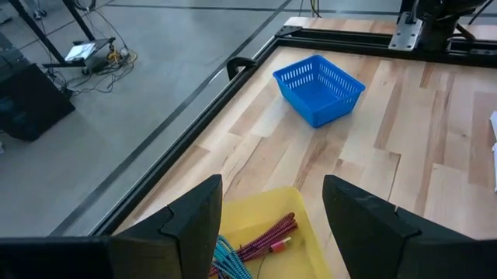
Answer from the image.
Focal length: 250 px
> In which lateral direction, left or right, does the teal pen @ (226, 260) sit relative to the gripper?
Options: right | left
left
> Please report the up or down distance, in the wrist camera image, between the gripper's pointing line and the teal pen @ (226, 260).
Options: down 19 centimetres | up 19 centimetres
down 19 centimetres
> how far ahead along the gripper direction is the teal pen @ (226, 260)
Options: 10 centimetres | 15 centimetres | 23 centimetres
15 centimetres
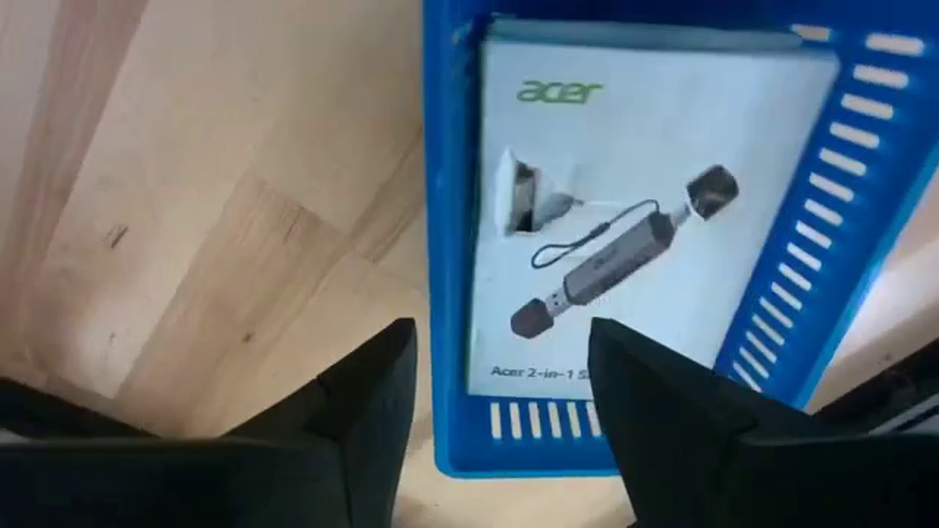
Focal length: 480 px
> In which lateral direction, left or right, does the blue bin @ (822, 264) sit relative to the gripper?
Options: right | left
right
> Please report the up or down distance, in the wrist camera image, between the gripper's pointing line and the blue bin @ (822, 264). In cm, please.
Up 1 centimetre.
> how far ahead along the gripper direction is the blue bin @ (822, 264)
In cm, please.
2 centimetres.
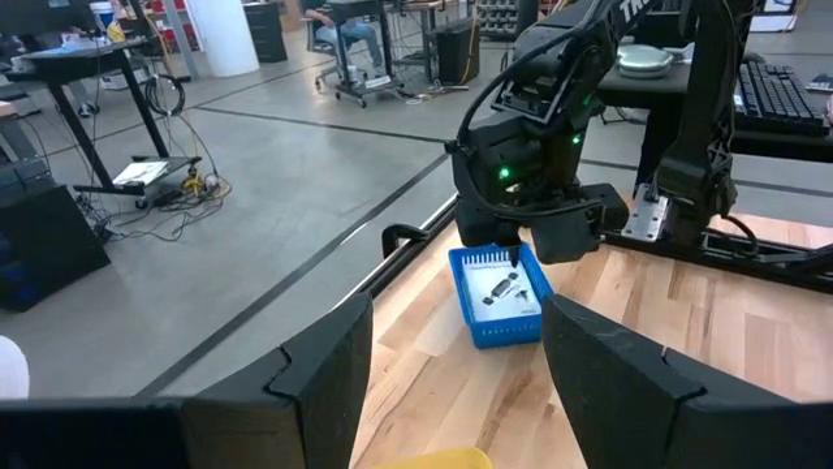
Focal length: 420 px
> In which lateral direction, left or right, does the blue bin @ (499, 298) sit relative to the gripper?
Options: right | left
right
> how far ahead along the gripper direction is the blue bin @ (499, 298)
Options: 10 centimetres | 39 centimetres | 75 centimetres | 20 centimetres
39 centimetres
